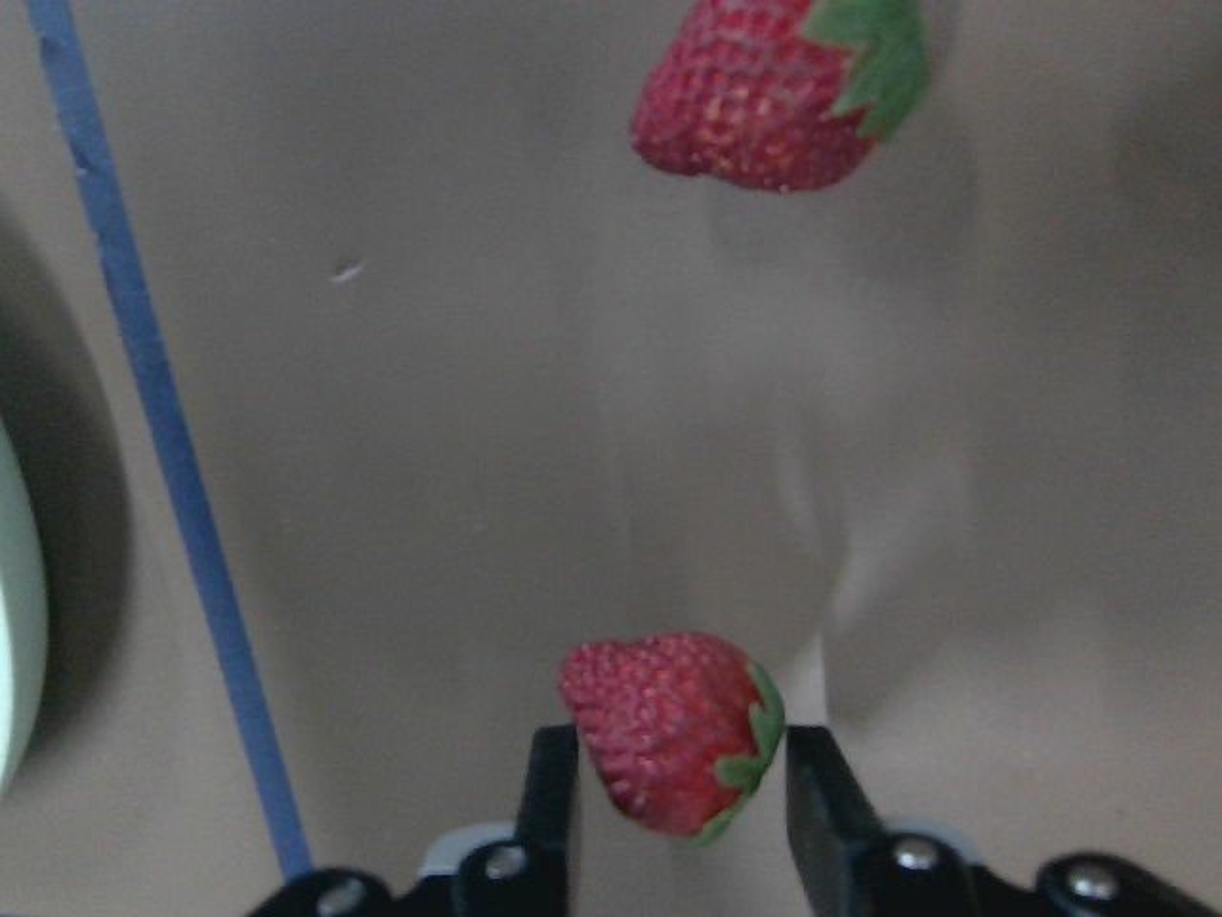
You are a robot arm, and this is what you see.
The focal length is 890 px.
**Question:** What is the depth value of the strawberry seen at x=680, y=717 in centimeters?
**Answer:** 14.0

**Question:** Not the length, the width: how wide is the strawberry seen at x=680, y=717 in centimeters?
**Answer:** 3.1

